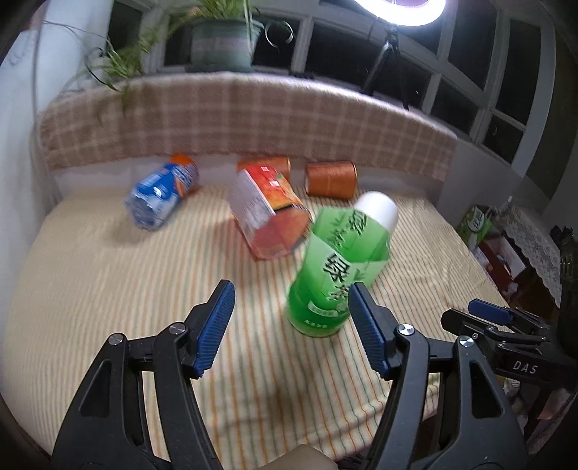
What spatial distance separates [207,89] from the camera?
266 mm

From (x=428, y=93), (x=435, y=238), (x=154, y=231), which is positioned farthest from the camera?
(x=428, y=93)

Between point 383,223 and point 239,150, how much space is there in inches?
9.85

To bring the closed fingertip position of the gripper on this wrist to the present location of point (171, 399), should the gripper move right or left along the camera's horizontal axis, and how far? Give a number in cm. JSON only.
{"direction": "left", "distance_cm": 3.3}

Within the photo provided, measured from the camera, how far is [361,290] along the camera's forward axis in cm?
10.4

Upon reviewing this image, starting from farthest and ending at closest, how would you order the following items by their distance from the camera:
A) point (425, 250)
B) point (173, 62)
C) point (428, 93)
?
point (428, 93) > point (173, 62) > point (425, 250)

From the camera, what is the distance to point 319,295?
159mm

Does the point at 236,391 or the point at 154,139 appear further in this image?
the point at 154,139

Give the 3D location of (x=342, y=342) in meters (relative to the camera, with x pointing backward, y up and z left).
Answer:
(-0.203, -0.116, -0.054)

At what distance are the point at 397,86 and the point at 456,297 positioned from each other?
4.195ft

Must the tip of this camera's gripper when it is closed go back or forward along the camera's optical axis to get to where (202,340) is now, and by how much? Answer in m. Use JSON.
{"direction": "back", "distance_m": 0.061}

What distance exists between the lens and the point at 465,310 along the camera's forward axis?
9.37 inches

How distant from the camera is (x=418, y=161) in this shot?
16.98 inches

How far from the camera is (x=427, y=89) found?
1035 mm

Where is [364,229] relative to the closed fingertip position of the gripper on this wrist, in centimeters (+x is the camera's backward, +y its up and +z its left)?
(-3.9, 3.4, -6.0)

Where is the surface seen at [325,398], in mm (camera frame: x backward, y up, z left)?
(-154, -152, -32)

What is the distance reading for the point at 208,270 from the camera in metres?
0.244

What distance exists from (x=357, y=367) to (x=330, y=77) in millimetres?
1191

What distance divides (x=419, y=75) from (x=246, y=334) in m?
1.569

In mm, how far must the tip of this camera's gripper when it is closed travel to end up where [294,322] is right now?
85

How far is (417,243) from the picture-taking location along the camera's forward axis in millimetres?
347

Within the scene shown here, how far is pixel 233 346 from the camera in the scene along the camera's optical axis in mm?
183

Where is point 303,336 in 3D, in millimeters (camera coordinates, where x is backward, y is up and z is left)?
(-202, -107, -13)

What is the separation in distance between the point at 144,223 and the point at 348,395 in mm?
318

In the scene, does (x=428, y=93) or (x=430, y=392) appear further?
(x=428, y=93)

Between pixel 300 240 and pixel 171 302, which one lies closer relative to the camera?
pixel 171 302

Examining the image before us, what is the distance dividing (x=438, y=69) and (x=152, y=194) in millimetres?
1626
